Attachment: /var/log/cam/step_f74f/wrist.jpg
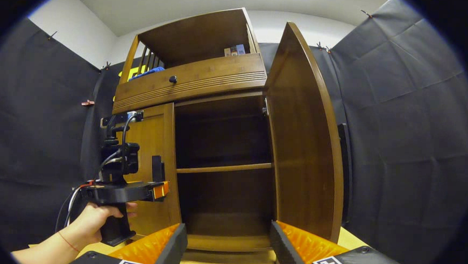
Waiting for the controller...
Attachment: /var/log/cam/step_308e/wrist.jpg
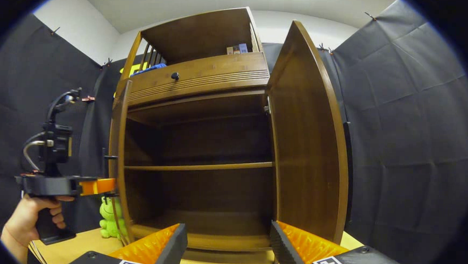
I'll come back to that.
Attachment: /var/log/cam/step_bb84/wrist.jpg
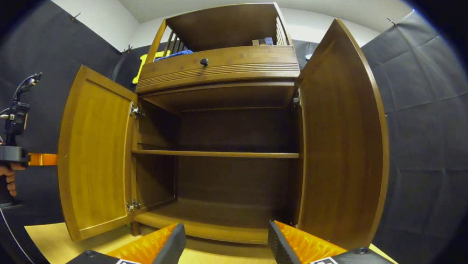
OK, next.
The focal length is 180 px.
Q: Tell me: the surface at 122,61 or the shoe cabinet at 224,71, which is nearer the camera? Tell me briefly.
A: It looks like the shoe cabinet at 224,71 is nearer.
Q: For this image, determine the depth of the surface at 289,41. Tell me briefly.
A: The depth is 51.1 cm.
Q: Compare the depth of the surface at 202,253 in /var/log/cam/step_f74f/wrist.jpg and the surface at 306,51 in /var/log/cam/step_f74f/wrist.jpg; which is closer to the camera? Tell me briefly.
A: The surface at 306,51 in /var/log/cam/step_f74f/wrist.jpg is nearer the lens.
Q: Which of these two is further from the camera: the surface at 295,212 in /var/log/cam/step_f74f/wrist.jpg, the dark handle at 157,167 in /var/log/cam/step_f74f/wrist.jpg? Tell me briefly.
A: The farther one is the dark handle at 157,167 in /var/log/cam/step_f74f/wrist.jpg.
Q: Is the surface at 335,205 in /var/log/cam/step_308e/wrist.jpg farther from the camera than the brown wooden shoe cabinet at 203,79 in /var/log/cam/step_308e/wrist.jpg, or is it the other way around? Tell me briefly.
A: The brown wooden shoe cabinet at 203,79 in /var/log/cam/step_308e/wrist.jpg is the more distant one.
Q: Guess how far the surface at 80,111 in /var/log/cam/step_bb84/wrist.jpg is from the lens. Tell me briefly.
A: Estimated at 31.5 cm.
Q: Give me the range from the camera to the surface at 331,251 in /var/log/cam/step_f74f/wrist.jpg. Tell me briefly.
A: Maybe 7.1 cm.
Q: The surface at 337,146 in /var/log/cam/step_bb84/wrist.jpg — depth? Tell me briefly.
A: 23.9 cm or so.
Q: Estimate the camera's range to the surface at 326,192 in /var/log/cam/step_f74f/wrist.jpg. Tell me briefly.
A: The depth is 15.6 cm.
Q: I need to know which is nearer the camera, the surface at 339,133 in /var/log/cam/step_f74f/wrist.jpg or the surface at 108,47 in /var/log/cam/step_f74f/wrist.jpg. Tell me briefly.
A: The nearer one is the surface at 339,133 in /var/log/cam/step_f74f/wrist.jpg.
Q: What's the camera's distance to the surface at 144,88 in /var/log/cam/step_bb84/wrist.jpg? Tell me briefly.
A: The surface at 144,88 in /var/log/cam/step_bb84/wrist.jpg sits about 55.1 cm away.
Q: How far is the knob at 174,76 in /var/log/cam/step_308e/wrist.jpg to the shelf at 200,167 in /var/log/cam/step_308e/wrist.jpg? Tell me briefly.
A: Best guess: 33.4 cm.
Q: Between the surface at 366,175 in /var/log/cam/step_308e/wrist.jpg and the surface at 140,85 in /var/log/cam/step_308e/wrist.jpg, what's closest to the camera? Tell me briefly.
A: I'd say the surface at 140,85 in /var/log/cam/step_308e/wrist.jpg.
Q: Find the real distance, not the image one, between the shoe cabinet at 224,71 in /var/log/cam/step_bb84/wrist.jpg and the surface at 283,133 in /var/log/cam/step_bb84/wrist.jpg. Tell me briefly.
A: I'd say 43.4 cm.
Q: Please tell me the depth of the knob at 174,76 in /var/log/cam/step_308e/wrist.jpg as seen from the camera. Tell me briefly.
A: It's roughly 50.8 cm from the lens.
